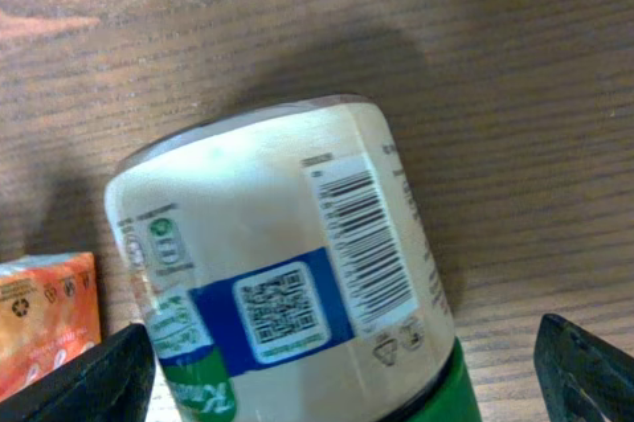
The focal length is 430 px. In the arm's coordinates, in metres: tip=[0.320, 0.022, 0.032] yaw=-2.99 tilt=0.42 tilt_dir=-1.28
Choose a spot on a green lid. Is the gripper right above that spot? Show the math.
Green lid: pixel (448, 420)
Going straight down, the gripper lands at: (335, 359)
Gap right in the picture: about 0.022 m
Gap up in the picture: about -0.006 m
Picture right, in the arm's axes = (cos(yaw), sin(yaw)) = (cos(-2.99), sin(-2.99)) = (-0.989, -0.151)
Picture up, in the arm's axes = (-sin(yaw), cos(yaw)) = (0.151, -0.989)
Move = gap right * picture right + gap up * picture up = 0.022 * (-0.989, -0.151) + (-0.006) * (0.151, -0.989) = (-0.023, 0.003) m
Target = tip + move = (0.320, 0.022) + (-0.023, 0.003) = (0.297, 0.025) m
Distance to move = sqrt((-0.023)^2 + 0.003^2) = 0.023 m
Lined up (within 0.02 m)? 0.023 >= 0.02, so no
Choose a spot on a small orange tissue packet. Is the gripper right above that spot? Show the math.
Small orange tissue packet: pixel (5, 314)
Going straight down, the gripper lands at: (335, 359)
Gap right in the picture: about -0.082 m
Gap up in the picture: about 0.006 m
Picture right, in the arm's axes = (cos(yaw), sin(yaw)) = (cos(-2.99), sin(-2.99)) = (-0.989, -0.151)
Picture up, in the arm's axes = (-sin(yaw), cos(yaw)) = (0.151, -0.989)
Move = gap right * picture right + gap up * picture up = -0.082 * (-0.989, -0.151) + 0.006 * (0.151, -0.989) = (0.082, 0.006) m
Target = tip + move = (0.320, 0.022) + (0.082, 0.006) = (0.402, 0.028) m
Distance to move = sqrt(0.082^2 + 0.006^2) = 0.082 m
Lined up (within 0.02 m)? 0.082 >= 0.02, so no
